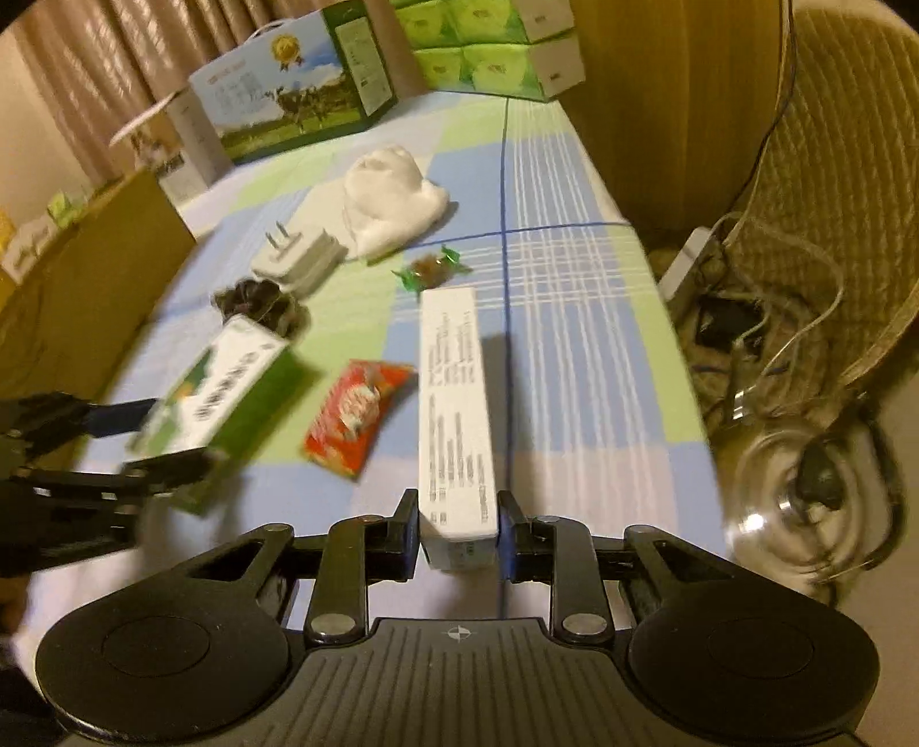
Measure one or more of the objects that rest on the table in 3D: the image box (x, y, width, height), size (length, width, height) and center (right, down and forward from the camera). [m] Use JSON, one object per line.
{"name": "red snack packet", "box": [304, 360, 111, 119], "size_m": [0.065, 0.035, 0.017], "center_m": [-0.054, 0.020, 0.221]}

